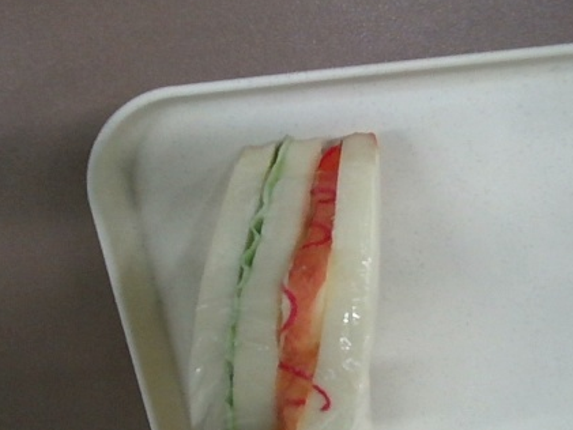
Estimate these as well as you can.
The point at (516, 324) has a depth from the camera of 204 mm.
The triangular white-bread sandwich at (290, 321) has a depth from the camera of 125 mm.
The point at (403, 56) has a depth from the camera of 185 mm.
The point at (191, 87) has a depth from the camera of 189 mm.
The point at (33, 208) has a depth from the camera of 203 mm.
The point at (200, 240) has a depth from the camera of 201 mm.
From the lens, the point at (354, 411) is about 120 mm away.
